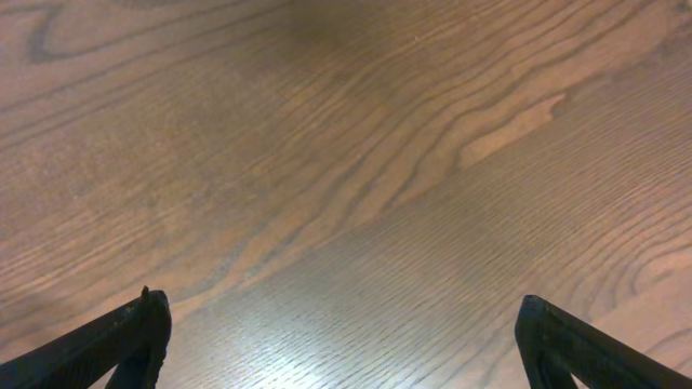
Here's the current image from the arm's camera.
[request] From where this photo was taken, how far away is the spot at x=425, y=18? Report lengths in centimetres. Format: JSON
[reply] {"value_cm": 31.8}
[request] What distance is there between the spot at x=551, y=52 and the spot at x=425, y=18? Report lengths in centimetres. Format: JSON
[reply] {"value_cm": 12.3}
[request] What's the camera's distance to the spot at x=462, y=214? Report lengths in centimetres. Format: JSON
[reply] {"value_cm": 31.3}
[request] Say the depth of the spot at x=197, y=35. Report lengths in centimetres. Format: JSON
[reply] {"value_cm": 30.4}
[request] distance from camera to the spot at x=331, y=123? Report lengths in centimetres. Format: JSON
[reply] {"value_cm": 30.8}
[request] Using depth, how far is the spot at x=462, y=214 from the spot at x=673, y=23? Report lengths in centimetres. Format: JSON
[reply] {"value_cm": 27.7}
